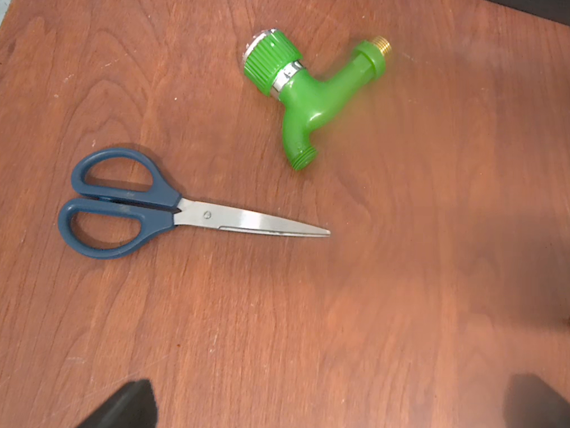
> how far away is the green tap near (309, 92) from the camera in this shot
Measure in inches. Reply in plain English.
It's about 9.6 inches away.
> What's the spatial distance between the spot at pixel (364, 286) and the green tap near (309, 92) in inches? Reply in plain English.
4.9 inches
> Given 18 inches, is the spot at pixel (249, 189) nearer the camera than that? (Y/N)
Y
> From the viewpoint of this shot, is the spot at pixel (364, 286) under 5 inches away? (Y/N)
N
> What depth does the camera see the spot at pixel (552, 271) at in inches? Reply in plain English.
The depth is 9.3 inches.
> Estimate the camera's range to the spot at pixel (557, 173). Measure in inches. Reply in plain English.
I'd say 9.7 inches.
